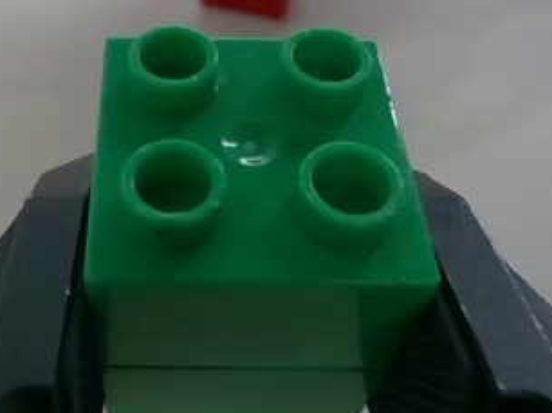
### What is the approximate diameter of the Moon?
The Moon is approximately 3,474 kilometres in diameter.

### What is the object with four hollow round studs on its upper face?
A green toy building brick

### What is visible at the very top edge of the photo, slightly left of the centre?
It is a red object, only partly in view.

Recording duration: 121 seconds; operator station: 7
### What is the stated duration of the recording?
The stated duration of the recording is 121 seconds.

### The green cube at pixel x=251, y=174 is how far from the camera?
Roughly 73 millimeters from the viewpoint.

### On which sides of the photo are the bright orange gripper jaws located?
The gripper jaws are at the left and right sides, but they are dark grey or black rather than bright orange.

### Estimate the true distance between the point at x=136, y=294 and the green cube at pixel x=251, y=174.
I get 17 millimeters.

